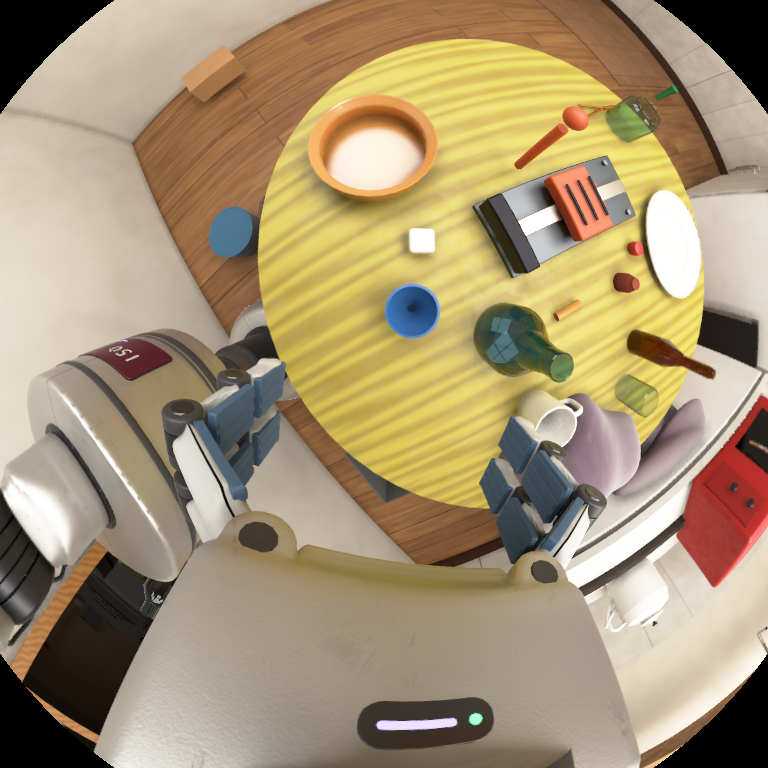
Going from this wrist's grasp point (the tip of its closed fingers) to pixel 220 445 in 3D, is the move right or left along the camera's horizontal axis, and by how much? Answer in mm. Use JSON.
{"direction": "left", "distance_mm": 60}

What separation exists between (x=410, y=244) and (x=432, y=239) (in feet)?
0.115

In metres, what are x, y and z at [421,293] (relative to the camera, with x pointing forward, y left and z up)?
(0.400, -0.055, 0.133)

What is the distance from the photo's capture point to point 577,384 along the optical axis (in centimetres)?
48.9

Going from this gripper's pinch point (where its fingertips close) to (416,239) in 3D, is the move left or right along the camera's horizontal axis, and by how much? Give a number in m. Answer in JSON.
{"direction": "right", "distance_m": 0.045}

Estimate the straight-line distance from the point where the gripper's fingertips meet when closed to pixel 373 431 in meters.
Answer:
0.398

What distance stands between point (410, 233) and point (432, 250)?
0.141 feet

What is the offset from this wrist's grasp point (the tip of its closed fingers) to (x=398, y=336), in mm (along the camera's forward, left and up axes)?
(327, -20, 105)

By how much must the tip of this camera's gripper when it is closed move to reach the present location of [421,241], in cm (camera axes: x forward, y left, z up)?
(24.5, -5.3, 24.2)

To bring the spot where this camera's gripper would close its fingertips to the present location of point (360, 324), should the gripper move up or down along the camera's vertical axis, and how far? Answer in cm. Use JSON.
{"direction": "up", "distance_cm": 12.5}

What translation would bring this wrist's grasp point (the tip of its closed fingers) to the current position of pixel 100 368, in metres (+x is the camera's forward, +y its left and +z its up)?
(0.065, 0.336, 0.042)

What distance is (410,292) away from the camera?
40.2 cm

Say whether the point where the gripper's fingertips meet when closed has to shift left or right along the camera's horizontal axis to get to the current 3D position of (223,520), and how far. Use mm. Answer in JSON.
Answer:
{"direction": "left", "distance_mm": 40}

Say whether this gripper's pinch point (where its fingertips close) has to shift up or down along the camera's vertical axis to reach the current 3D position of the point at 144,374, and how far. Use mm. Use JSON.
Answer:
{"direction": "up", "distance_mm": 36}

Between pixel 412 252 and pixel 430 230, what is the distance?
4.6 centimetres

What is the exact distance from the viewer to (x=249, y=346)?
668 mm

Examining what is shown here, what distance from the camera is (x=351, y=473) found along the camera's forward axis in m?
1.492

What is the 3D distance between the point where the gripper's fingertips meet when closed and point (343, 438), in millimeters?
417

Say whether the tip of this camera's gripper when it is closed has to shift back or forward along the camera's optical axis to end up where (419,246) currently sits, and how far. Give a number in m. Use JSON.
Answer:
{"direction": "forward", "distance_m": 0.248}

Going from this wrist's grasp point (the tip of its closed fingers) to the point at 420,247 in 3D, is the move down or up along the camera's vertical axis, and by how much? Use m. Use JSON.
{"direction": "up", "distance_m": 0.233}
